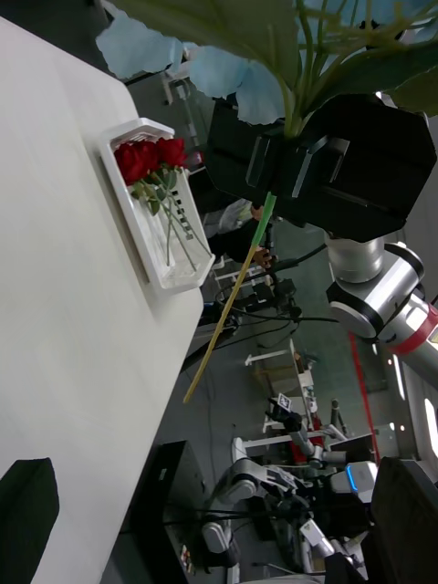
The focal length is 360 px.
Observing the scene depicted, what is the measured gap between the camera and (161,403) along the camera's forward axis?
0.727m

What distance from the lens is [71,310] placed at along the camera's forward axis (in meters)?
0.523

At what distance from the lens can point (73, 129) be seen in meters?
0.665

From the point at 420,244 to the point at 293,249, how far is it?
205.0 centimetres

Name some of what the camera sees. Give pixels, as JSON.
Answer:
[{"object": "blue flower", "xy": [265, 64]}]

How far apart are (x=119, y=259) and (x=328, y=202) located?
579 mm

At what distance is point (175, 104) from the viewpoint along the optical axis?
5369 millimetres

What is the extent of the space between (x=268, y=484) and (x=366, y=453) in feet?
2.452

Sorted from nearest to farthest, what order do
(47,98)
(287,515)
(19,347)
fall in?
1. (19,347)
2. (47,98)
3. (287,515)

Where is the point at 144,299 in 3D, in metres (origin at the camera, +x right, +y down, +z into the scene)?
(-0.157, 0.016, 0.777)

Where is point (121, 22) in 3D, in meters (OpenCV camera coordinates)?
(-0.041, -0.118, 0.154)

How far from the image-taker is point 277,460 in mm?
5097

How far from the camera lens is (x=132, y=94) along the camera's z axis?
353.5 cm

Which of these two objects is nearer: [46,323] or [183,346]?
[46,323]

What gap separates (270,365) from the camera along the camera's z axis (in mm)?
5852

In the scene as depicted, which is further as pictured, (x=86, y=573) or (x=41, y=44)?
(x=41, y=44)

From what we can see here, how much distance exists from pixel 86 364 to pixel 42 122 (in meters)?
0.393

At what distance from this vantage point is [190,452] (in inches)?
86.00
